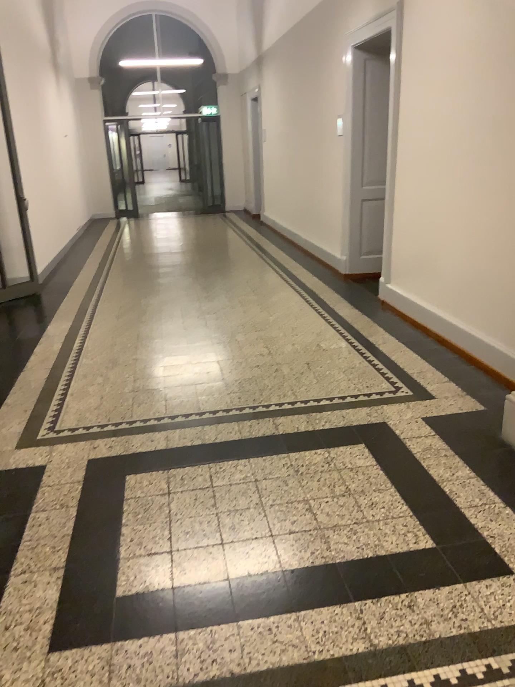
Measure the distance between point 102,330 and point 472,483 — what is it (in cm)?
334

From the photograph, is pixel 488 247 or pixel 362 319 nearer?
pixel 488 247

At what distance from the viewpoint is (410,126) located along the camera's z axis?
4.52 meters

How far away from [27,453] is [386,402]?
202 centimetres

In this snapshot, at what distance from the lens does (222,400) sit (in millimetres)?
3512

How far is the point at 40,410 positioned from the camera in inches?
137

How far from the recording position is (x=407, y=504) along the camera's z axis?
7.98 ft

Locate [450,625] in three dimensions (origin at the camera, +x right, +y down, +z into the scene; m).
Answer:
(0.62, 0.93, 1.83)

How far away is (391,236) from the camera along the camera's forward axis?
16.1ft

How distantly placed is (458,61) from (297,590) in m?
3.53

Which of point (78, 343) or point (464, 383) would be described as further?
point (78, 343)

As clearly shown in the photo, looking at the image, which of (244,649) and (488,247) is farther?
(488,247)

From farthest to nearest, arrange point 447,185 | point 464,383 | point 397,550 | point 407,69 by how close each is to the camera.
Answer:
1. point 407,69
2. point 447,185
3. point 464,383
4. point 397,550

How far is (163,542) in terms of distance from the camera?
2.27 m

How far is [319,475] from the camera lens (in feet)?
8.79

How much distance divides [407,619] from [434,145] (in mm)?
3485

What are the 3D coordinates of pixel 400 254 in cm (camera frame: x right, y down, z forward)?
(123, -69, 488)

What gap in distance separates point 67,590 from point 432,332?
333cm

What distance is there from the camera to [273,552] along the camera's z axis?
2191 mm

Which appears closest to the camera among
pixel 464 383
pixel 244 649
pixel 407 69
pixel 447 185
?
pixel 244 649

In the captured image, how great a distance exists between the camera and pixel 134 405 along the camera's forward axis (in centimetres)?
349

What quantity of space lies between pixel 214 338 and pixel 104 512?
7.43 feet

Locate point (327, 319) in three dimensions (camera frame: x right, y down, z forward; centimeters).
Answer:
(61, -14, 491)
